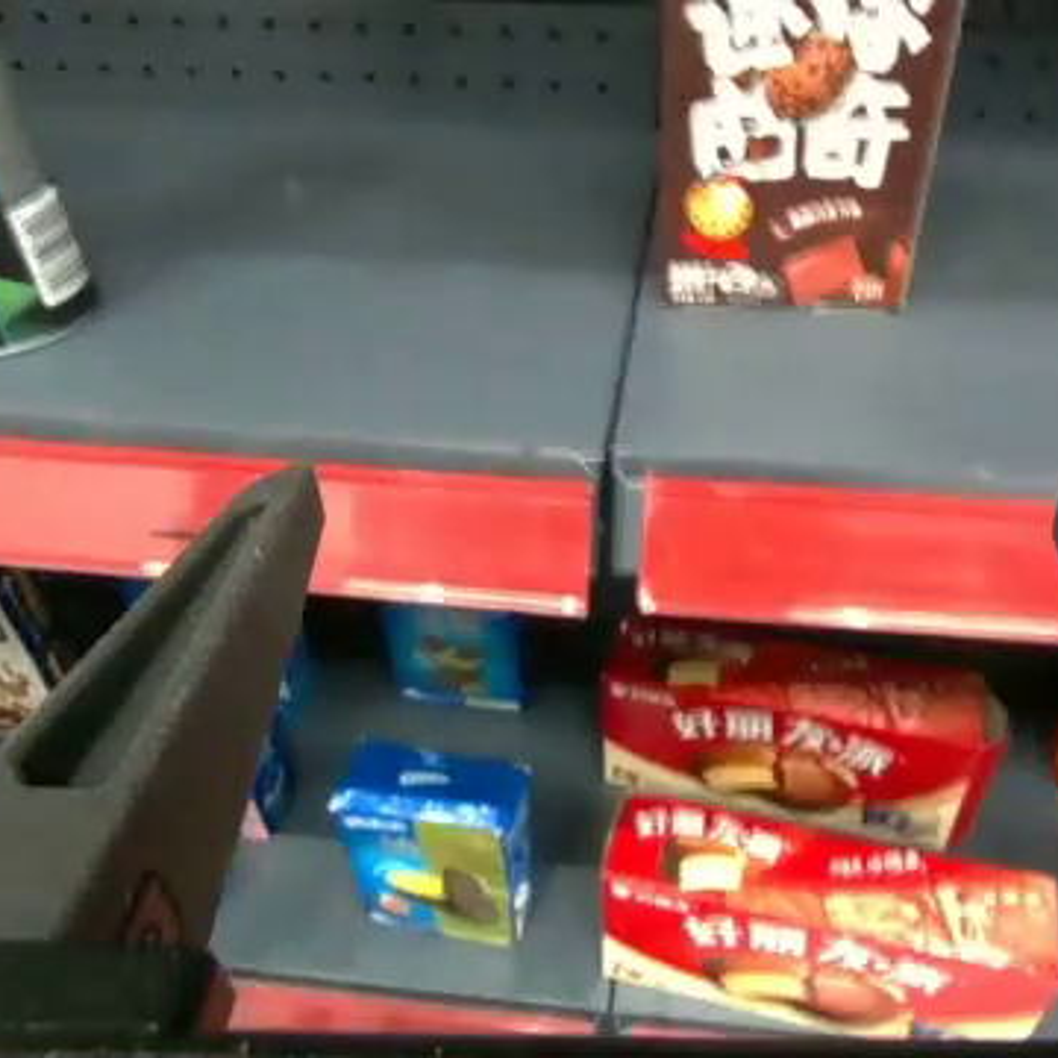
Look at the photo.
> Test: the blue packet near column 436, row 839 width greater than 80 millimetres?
Yes
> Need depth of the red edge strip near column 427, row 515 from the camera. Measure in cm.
29.0 centimetres
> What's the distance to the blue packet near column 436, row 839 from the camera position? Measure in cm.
50.7 centimetres
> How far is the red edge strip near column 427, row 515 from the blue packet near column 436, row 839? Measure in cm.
27.8 centimetres
